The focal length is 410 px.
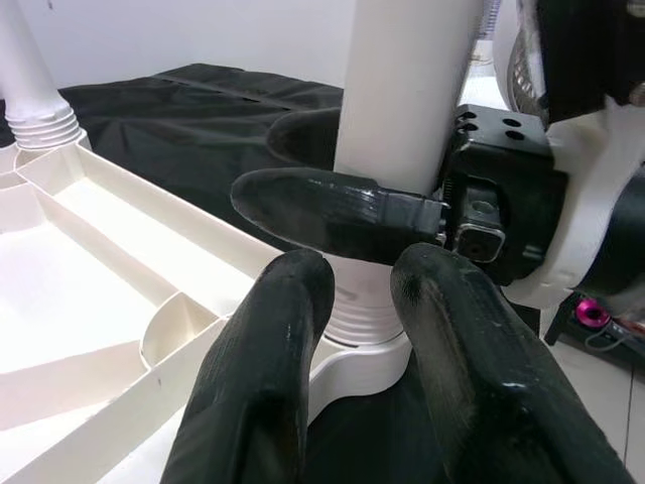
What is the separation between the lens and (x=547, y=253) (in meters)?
0.12

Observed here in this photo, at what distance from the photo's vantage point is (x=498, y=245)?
0.11 m

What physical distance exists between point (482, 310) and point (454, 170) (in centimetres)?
6.8

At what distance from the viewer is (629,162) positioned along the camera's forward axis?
0.10 m

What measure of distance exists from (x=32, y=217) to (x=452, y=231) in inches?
12.59

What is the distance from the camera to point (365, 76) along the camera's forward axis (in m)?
0.12

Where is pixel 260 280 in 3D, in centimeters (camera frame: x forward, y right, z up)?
(7.9, -1.3, -0.8)

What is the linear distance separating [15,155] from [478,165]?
1.167ft

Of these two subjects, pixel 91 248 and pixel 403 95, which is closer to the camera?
pixel 403 95

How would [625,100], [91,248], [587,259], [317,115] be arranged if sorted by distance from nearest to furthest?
[625,100] → [587,259] → [317,115] → [91,248]

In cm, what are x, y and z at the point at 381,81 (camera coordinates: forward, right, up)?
(11.7, 1.6, 4.5)

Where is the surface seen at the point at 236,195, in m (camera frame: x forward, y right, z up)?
(0.125, -0.028, 0.013)

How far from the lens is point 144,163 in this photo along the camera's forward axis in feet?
1.32

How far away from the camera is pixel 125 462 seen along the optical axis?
159 millimetres

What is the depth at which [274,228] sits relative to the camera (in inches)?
4.86

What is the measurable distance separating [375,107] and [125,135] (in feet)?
1.38

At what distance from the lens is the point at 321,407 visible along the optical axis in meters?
0.20

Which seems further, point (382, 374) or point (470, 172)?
point (382, 374)

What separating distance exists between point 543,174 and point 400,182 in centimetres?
4.1

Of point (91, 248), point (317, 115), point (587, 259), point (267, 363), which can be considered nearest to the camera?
point (267, 363)

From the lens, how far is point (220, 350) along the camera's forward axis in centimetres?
6.4

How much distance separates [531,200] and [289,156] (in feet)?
0.34
